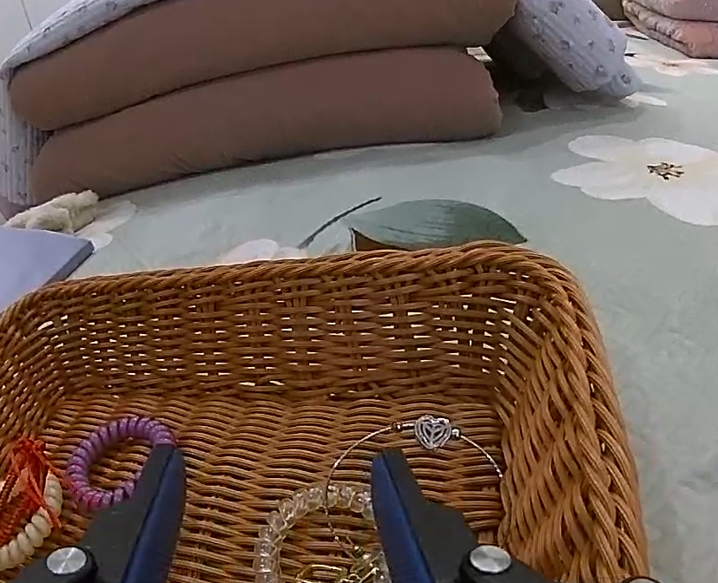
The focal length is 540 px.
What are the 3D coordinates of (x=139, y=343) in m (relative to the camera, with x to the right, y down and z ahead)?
(-0.112, 0.027, 0.257)

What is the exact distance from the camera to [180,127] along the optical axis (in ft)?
1.872

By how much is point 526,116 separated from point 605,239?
12.37 inches

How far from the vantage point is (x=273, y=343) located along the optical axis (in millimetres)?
240

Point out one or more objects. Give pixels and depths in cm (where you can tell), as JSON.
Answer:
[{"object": "basket", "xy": [586, 354], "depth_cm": 15.6}, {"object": "clear bead bracelet", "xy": [326, 556]}, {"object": "heart charm", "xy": [433, 431]}]

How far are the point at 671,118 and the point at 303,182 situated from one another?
0.441 m

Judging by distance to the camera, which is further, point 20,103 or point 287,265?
point 20,103

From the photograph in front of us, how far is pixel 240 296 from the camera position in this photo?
0.238m

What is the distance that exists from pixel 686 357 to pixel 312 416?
186mm

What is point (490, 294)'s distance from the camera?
0.212 metres

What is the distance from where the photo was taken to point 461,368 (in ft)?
0.731

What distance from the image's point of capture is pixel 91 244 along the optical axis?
47.4 cm

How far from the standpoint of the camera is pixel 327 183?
50.6 centimetres

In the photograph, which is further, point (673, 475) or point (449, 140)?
point (449, 140)

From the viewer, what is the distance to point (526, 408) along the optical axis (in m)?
0.182

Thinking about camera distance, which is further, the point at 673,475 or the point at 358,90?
the point at 358,90

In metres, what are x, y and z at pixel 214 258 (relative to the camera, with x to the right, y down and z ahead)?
(-0.113, -0.027, 0.411)

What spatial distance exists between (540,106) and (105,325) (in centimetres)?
57.7
